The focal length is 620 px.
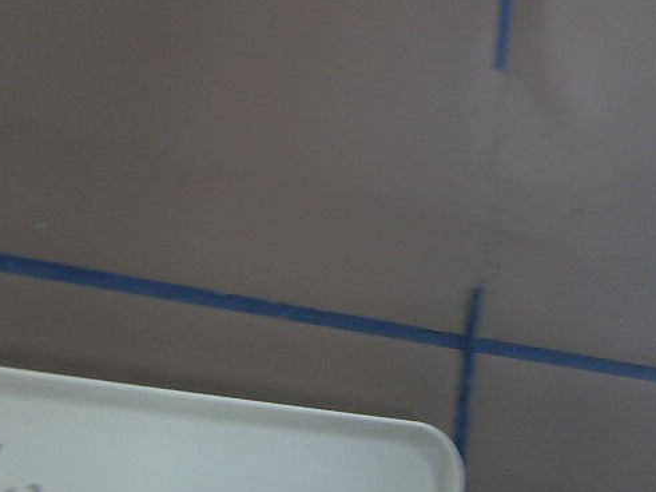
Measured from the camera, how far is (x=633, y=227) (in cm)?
44.8

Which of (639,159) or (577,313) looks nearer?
(577,313)

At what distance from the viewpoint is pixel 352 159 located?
0.407 m

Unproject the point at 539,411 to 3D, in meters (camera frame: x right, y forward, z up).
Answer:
(0.136, 0.398, -0.106)

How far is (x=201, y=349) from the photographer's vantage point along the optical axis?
1.170 ft

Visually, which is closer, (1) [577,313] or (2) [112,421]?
(2) [112,421]

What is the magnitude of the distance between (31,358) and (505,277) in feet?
0.952

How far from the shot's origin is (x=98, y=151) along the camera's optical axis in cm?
36.9

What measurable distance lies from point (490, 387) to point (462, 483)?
0.061 metres

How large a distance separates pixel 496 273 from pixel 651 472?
0.544ft

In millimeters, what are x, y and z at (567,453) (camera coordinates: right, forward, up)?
(153, 396, -133)

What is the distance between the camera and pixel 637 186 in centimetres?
45.8

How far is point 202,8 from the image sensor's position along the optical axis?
1.331ft

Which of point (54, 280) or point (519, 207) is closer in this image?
point (54, 280)

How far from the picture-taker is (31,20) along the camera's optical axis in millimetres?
377

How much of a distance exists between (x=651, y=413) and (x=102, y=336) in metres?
0.356

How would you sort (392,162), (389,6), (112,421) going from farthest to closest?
(389,6) > (392,162) > (112,421)

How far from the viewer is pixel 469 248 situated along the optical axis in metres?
0.413

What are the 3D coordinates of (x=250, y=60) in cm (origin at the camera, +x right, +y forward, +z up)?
(-5.1, 40.5, 12.1)

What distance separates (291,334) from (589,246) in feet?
0.731

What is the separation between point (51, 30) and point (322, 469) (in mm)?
307

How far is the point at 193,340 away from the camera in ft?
1.170

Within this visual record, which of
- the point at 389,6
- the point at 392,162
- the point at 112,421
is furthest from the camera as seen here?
the point at 389,6
